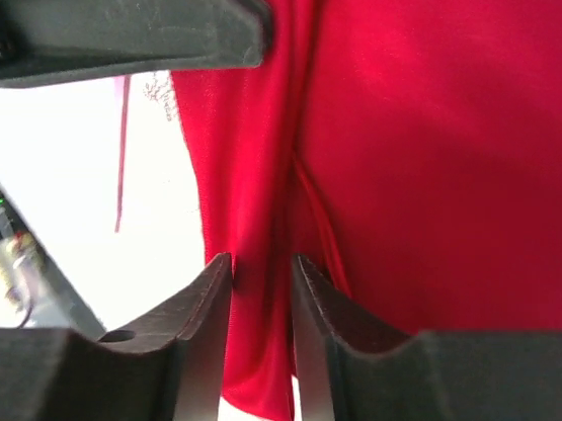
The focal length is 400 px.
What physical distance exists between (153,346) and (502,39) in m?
0.096

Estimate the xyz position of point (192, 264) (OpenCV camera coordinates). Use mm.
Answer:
(-51, 31, 227)

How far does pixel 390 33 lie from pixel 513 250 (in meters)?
0.065

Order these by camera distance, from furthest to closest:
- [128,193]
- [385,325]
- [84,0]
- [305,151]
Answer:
[128,193]
[305,151]
[84,0]
[385,325]

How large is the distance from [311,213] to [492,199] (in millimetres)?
57

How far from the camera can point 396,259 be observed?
128mm

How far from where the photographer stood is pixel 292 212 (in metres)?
0.143

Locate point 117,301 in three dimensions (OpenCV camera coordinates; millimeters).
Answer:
(-145, 81, 347)

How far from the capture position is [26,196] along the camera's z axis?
1.428 ft

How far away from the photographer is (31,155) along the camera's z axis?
36.5 centimetres

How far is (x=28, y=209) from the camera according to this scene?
0.456 m

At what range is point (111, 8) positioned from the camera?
103 millimetres

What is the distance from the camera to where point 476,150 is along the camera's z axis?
0.101 meters

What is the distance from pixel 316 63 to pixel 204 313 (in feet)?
0.255

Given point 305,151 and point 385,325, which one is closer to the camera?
point 385,325

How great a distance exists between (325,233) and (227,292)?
0.129 feet

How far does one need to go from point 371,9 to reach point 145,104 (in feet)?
0.436

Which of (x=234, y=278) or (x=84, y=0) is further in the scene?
(x=234, y=278)

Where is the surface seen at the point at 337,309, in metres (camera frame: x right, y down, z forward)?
(0.013, 0.023, 0.092)

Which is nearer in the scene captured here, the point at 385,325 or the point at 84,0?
the point at 385,325

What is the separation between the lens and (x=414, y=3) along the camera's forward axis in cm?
9.7

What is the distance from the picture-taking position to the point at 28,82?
108 millimetres

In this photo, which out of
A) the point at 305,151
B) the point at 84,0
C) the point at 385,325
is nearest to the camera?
the point at 385,325
